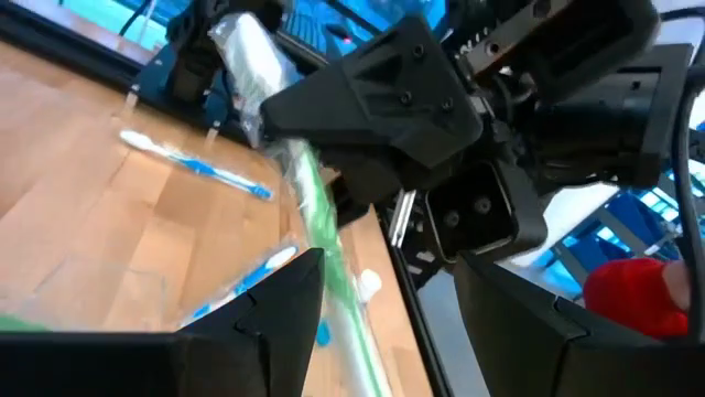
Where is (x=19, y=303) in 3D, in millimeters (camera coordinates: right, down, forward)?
(-230, 69, 242)

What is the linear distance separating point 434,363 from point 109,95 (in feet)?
1.749

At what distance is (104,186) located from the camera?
0.351m

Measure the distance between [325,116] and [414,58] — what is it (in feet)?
0.159

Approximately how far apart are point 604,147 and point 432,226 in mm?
98

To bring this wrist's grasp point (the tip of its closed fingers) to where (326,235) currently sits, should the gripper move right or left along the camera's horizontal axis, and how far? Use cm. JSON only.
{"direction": "left", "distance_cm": 2.0}

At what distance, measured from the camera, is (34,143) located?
1.122ft

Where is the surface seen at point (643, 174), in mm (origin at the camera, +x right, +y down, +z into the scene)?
(142, -14, 174)

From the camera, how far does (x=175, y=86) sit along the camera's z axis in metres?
0.483

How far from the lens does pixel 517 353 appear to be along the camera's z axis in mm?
73

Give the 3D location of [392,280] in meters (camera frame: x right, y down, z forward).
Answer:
(0.053, 0.113, 0.515)

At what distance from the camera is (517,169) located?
0.576 feet

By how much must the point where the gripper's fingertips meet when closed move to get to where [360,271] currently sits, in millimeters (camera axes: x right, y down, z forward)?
(-3, 76, 376)

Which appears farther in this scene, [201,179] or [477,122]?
[201,179]

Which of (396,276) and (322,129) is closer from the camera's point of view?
(322,129)

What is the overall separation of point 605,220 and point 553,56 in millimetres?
3067

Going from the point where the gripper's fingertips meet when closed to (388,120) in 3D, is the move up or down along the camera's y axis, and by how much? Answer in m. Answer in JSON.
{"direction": "up", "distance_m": 0.049}

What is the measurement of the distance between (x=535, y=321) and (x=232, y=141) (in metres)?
0.538

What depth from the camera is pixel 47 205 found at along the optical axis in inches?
11.98

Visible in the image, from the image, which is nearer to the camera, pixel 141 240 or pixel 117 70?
pixel 141 240

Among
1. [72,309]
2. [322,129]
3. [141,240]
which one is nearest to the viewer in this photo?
[322,129]

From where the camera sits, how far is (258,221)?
0.444 m

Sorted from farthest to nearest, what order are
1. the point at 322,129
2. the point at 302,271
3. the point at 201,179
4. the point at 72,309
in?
the point at 201,179, the point at 72,309, the point at 322,129, the point at 302,271

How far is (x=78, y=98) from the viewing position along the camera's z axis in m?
0.423

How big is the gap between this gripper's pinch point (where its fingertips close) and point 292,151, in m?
0.048

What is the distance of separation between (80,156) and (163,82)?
0.184 meters

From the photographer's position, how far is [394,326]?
0.445 metres
